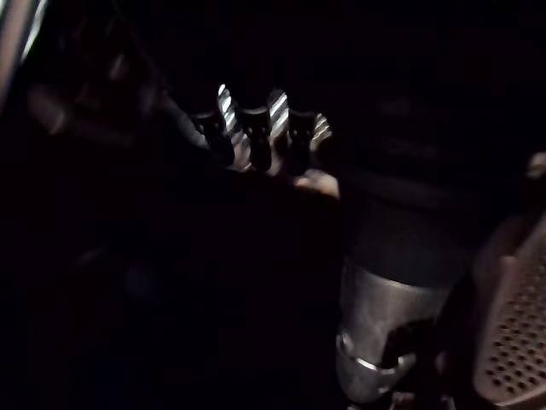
What's the extra depth of pixel (519, 301) beyond pixel (368, 181)? (in m) Tell me briefly. The gap is 0.099m.
whats closer to the camera pixel (495, 237) or pixel (535, 266)
Tell me briefly. pixel (495, 237)
